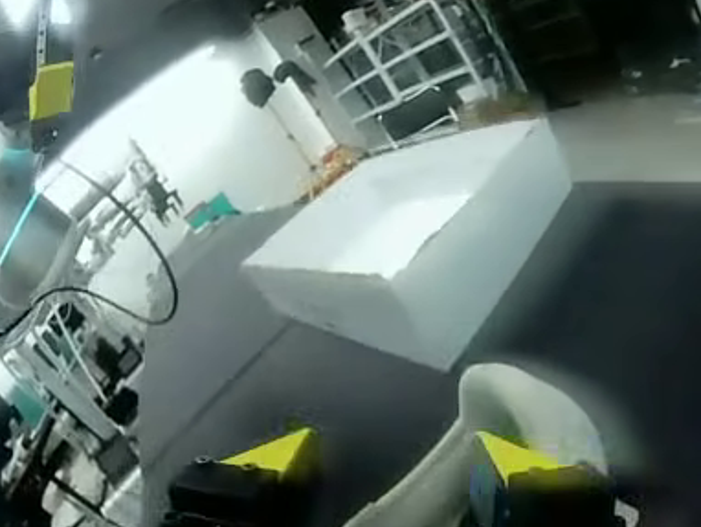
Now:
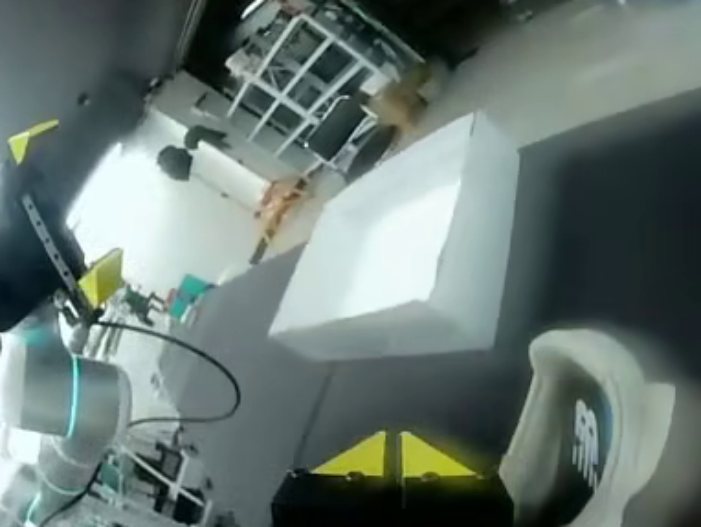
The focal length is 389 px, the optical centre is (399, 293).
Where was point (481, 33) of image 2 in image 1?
[591, 90]
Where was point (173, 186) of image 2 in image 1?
[246, 108]
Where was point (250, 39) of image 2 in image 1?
[375, 3]
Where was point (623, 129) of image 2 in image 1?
[693, 198]
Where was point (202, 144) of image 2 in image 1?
[290, 81]
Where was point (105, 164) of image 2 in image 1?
[191, 60]
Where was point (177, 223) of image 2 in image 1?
[234, 143]
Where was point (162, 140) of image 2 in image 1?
[254, 61]
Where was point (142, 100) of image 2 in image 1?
[252, 16]
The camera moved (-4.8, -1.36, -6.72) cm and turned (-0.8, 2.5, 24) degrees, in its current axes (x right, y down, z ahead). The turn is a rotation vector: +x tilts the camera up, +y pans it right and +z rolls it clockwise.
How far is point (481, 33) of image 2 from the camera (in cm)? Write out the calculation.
Same point in image 1: (591, 90)
Lens distortion: too large to triangulate
Estimated depth ≈ 312.9 cm
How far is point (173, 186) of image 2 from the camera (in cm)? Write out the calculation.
Same point in image 1: (246, 108)
Lens distortion: too large to triangulate
Estimated depth ≈ 404.2 cm
